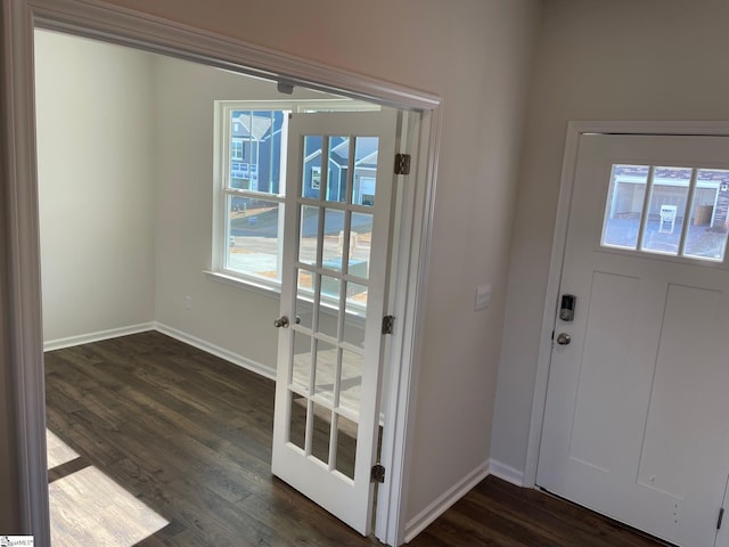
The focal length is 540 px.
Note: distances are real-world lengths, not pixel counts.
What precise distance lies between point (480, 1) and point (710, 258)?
154cm

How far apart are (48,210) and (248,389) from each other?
7.31 feet

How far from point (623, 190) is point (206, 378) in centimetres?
324

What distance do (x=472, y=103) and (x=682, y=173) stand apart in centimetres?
102

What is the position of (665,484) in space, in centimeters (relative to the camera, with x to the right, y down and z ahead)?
(149, 105, 267)

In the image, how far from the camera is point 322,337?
261cm

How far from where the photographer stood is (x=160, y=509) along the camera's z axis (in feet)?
8.73

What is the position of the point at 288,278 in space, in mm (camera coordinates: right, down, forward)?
(-387, 26, 2758)

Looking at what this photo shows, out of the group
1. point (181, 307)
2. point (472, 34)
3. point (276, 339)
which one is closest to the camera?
point (472, 34)

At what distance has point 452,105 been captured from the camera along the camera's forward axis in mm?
2314

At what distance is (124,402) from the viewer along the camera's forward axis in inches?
147

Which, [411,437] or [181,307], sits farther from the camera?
[181,307]

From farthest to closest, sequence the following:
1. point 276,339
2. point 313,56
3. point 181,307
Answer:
1. point 181,307
2. point 276,339
3. point 313,56

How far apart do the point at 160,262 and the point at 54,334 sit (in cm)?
109

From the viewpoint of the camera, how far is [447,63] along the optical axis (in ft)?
7.34

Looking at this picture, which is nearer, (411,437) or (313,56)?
(313,56)

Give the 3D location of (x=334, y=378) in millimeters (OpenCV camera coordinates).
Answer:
(-147, 513, 2627)

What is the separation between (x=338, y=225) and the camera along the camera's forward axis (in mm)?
2488

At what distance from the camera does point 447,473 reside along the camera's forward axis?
2863 mm

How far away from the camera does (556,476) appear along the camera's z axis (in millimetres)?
3016

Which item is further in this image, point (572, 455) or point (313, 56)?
point (572, 455)

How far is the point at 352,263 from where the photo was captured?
247 centimetres

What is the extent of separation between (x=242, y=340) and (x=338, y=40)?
3215 millimetres
